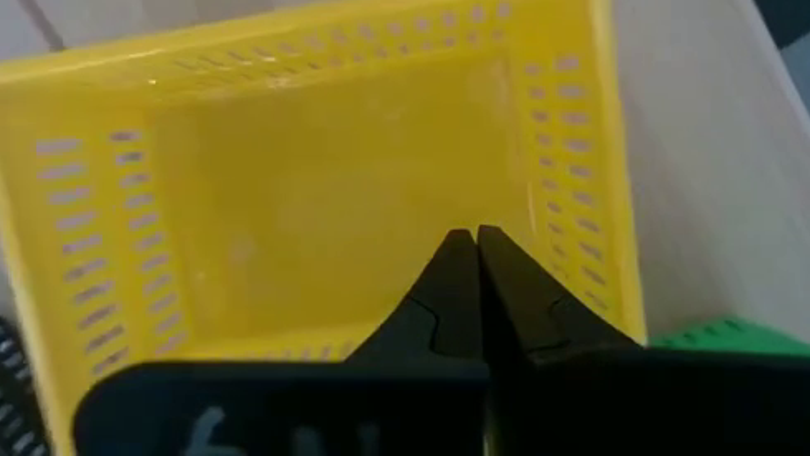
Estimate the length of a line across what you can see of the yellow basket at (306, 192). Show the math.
Physical size ≈ 15.4 cm
Edges: (6, 264), (624, 143)
Apparent size = √((624 − 6)² + (264 − 143)²) = 630 px
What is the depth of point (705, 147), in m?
0.179
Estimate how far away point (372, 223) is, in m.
0.191
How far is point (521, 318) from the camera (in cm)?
6.9
